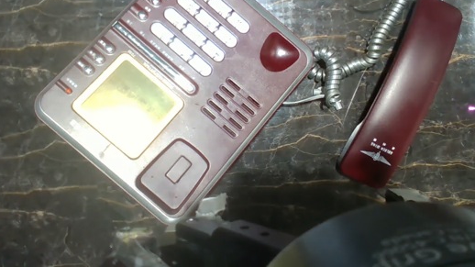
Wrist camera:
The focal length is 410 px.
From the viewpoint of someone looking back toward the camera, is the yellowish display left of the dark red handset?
No.
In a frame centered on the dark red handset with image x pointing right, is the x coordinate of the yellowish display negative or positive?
Negative.
